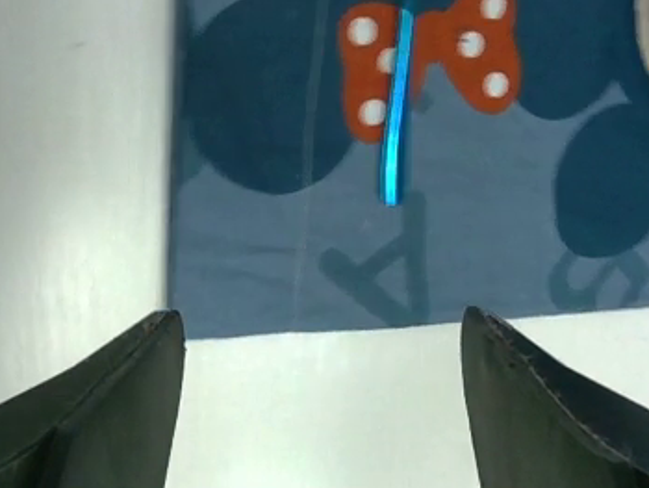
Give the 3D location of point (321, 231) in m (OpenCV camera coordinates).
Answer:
(-0.001, -0.005, 0.276)

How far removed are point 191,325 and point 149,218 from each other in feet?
0.145

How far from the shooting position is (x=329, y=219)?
10.86 inches

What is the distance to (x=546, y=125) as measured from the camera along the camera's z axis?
0.305m

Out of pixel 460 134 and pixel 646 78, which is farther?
pixel 646 78

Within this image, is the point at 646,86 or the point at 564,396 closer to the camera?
the point at 564,396

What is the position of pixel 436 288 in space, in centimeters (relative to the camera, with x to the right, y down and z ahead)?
(4.7, 1.9, 30.6)

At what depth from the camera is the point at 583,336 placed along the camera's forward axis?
352 millimetres

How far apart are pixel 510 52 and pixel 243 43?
4.35 inches

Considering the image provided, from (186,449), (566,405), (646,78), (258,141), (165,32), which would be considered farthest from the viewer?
(646,78)

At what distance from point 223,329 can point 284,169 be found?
0.064 metres

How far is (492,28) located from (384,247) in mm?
95

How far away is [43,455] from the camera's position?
7.9 centimetres

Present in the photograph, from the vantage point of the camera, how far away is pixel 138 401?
11.4 centimetres

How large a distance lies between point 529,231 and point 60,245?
194mm

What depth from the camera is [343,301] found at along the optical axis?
29.0 centimetres

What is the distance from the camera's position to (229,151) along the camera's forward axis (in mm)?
252

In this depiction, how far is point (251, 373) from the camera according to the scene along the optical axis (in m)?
0.284

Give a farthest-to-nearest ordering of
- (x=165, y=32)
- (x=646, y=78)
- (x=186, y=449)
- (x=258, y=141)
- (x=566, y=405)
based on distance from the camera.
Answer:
(x=646, y=78) > (x=186, y=449) > (x=258, y=141) > (x=165, y=32) > (x=566, y=405)

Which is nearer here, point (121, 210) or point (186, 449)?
point (121, 210)

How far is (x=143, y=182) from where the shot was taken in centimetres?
24.4

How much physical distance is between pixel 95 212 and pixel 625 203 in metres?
0.236

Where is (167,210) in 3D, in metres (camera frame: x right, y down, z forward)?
(-0.054, -0.012, 0.250)
